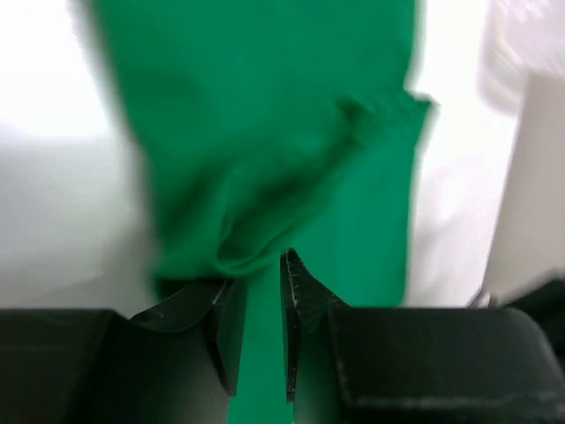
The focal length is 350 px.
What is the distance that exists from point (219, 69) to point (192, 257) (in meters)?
0.076

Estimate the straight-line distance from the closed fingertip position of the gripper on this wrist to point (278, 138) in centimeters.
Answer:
5.8

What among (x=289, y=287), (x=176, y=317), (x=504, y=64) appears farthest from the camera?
(x=504, y=64)

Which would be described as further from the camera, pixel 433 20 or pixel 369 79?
pixel 433 20

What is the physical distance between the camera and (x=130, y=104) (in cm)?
11.9

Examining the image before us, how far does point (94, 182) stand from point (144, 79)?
0.131ft

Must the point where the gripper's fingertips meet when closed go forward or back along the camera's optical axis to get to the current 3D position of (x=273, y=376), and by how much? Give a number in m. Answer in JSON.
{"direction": "forward", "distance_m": 0.056}

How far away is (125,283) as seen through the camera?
0.134 meters

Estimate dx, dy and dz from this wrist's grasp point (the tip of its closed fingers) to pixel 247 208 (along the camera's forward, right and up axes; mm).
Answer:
(15, -8, 20)

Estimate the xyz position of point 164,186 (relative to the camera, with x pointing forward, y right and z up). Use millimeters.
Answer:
(135, -43, 11)

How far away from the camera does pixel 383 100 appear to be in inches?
9.07

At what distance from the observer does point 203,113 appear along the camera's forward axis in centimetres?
13.9

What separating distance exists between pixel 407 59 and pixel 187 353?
0.249 metres

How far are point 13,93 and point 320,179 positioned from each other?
14.0 cm

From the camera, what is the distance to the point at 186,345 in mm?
64

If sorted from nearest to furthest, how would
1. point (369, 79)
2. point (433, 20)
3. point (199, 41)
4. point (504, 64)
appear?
point (199, 41) < point (369, 79) < point (433, 20) < point (504, 64)

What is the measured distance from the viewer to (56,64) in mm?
102

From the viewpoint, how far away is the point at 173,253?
0.458ft

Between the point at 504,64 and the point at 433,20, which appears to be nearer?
the point at 433,20

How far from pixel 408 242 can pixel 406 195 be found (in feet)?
0.172

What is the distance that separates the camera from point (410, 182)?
29.0 cm

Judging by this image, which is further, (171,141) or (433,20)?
(433,20)

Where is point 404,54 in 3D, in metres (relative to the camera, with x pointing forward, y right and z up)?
(0.238, 0.089, 0.111)

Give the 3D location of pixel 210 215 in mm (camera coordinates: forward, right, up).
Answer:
(144, -27, 0)

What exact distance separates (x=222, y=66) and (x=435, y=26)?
208 millimetres

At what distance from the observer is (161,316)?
0.074 m

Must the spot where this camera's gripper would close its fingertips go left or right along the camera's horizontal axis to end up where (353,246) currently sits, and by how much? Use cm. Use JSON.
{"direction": "right", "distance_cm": 6.1}
